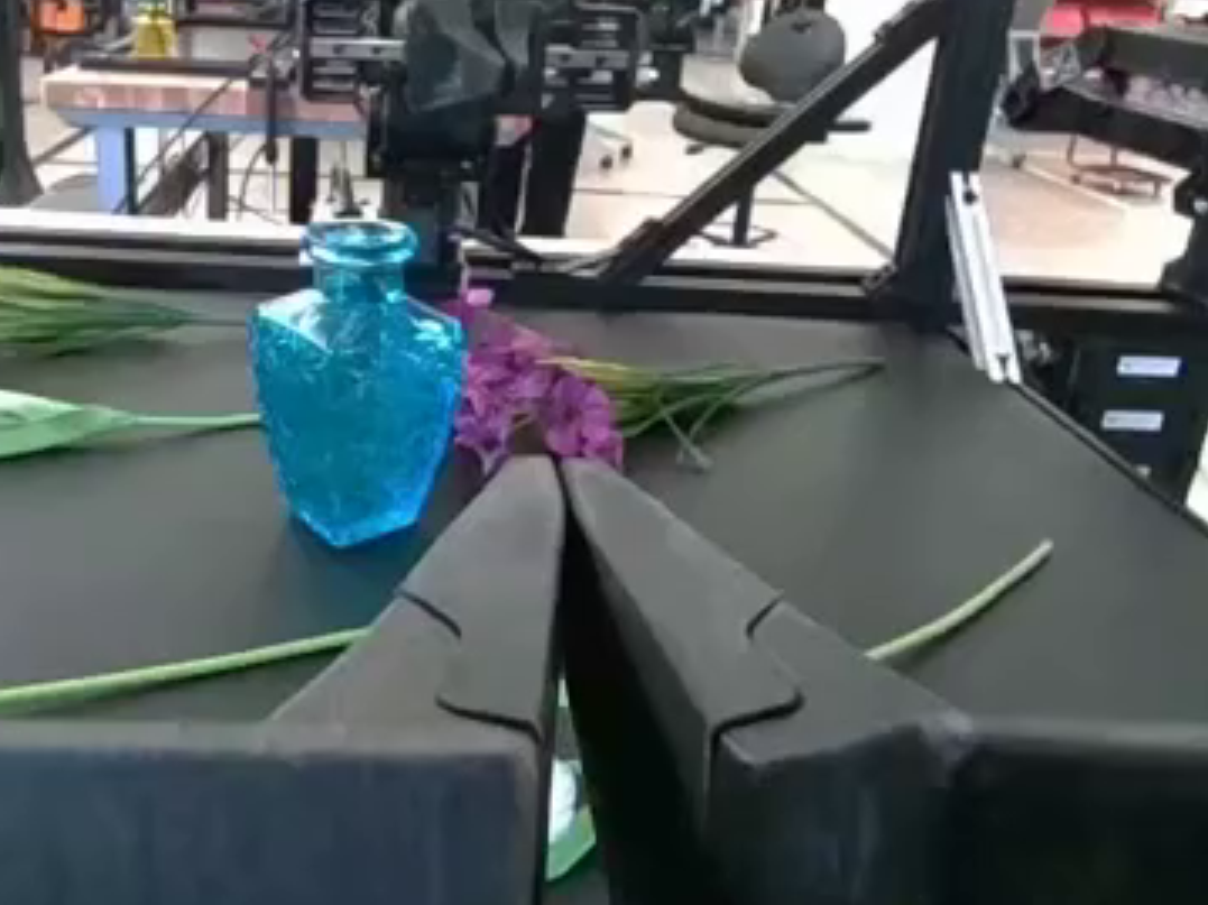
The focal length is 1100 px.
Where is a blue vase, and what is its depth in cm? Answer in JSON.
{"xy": [361, 354], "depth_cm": 41.9}
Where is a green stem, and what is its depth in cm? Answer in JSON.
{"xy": [913, 640], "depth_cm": 40.8}
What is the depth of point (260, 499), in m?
0.489
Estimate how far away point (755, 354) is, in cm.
69.4
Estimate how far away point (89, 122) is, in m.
1.768
